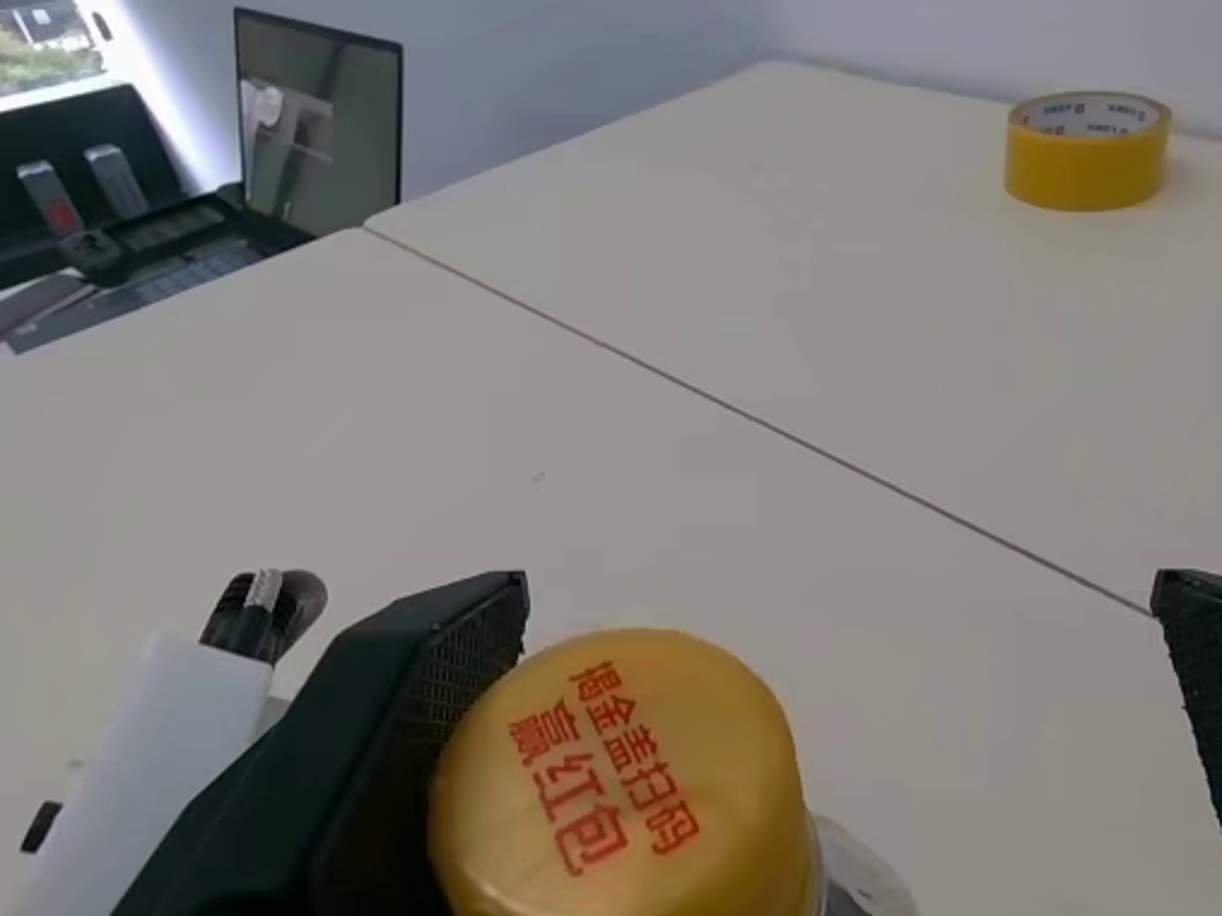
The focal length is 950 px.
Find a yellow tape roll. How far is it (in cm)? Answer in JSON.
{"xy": [1085, 150], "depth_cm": 48.4}
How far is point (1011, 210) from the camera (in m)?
0.51
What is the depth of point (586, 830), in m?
0.07
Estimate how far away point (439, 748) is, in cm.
7.3
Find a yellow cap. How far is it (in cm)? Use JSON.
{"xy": [625, 854], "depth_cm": 6.7}
